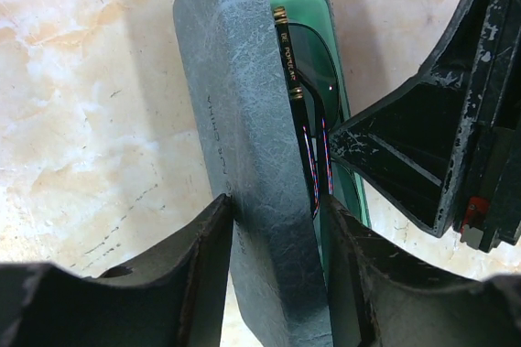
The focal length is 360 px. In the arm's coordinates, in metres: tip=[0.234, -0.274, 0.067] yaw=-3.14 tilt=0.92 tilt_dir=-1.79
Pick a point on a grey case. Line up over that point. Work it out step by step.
Grey case: at (224, 24)
Going straight down, the gripper lands at: (277, 204)
Gap right in the image: about -0.026 m
Gap up in the image: about 0.061 m
Image right, in the arm's axes = (cos(yaw), sin(yaw)) = (cos(-3.14), sin(-3.14)) = (-1.000, -0.002)
Image up, in the arm's axes = (-sin(yaw), cos(yaw)) = (0.002, -1.000)
Move = gap right * image right + gap up * image up = -0.026 * (-1.000, -0.002) + 0.061 * (0.002, -1.000) = (0.026, -0.061) m
New position = tip + move = (0.234, -0.274) + (0.026, -0.061) = (0.260, -0.335) m
Length of the move = sqrt(0.026^2 + (-0.061)^2) = 0.066 m
Already lined up (within 0.02 m)? 0.066 >= 0.02, so no
